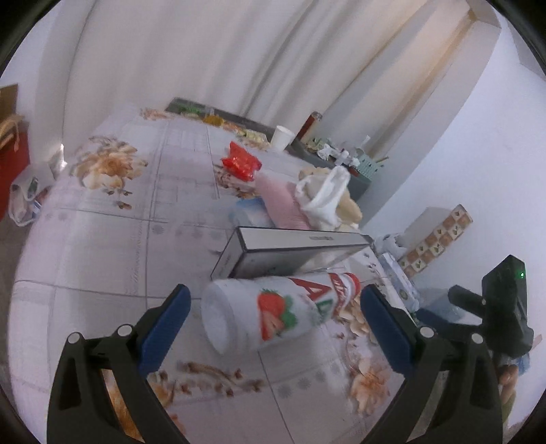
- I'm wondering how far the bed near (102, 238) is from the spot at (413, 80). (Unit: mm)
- roughly 1692 millimetres
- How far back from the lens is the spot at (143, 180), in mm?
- roughly 254 millimetres
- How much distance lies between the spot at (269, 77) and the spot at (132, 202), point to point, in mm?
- roughly 884 millimetres
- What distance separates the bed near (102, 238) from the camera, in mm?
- roughly 168 millimetres
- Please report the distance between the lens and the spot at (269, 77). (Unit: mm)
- roughly 776 millimetres
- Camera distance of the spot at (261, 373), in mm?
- roughly 164 millimetres
